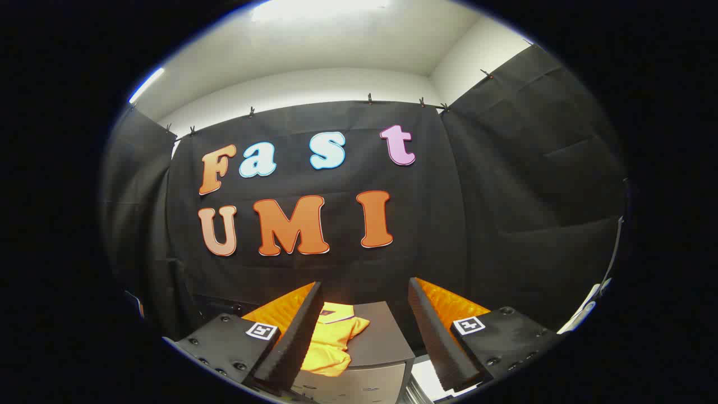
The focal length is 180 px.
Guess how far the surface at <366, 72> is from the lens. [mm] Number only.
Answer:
1437
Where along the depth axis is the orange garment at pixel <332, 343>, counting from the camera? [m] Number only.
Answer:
0.263
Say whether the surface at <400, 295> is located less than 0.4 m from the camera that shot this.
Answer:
no
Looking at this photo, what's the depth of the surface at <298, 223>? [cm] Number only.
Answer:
85.0
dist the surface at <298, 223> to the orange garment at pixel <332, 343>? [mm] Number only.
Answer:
679
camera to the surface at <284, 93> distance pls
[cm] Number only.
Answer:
127.1
